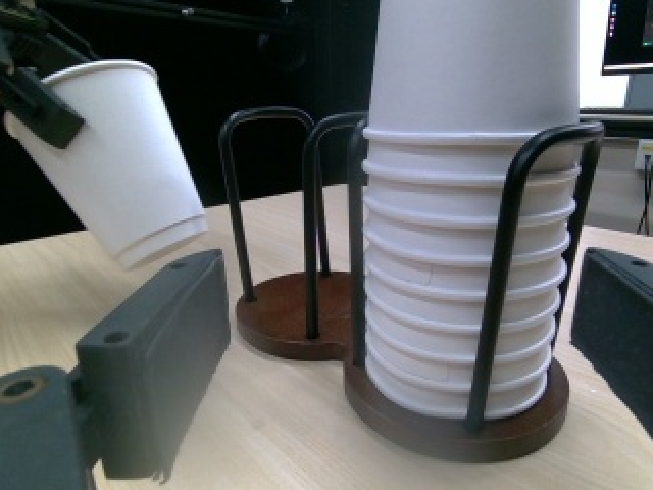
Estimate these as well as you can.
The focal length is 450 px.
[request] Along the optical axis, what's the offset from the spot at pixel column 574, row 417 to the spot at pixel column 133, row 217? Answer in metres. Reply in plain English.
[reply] 0.077 m farther.
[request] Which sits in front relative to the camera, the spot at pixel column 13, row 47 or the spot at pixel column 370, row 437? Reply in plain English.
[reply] The closer one is the spot at pixel column 370, row 437.
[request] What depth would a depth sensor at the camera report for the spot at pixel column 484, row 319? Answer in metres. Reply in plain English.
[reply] 0.153 m.
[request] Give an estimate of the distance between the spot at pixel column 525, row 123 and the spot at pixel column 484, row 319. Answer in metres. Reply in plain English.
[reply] I'd say 0.068 m.
